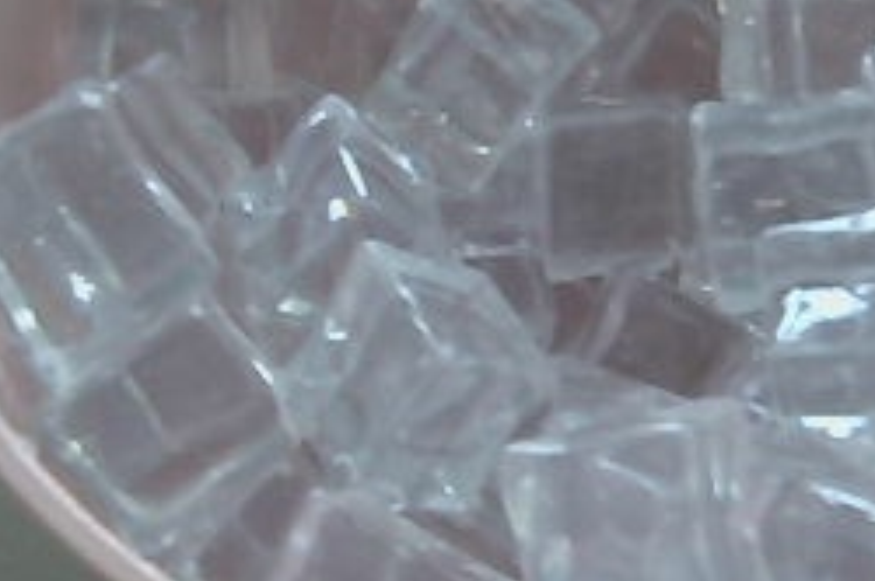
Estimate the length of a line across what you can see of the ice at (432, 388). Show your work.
True size ≈ 2.6 cm
Opposite edges: (323, 323), (509, 435)
Size in the image = √((509 - 323)² + (435 - 323)²) = 217 px
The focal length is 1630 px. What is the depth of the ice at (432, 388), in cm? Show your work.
Depth = focal length · true size / size in the image = 1630 · 2.6 / 217 = 19.5 cm
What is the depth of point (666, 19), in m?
0.236
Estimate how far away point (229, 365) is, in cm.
17.8
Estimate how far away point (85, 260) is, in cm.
17.9
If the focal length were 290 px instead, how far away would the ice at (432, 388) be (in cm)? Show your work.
Depth = focal length · true size / size in the image = 290 · 2.6 / 217 = 3.5 cm
